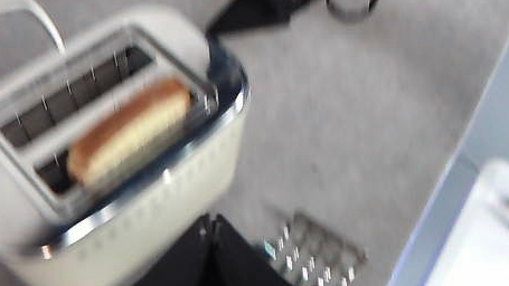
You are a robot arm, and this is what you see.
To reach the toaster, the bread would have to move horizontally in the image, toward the left.
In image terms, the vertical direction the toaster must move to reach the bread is up.
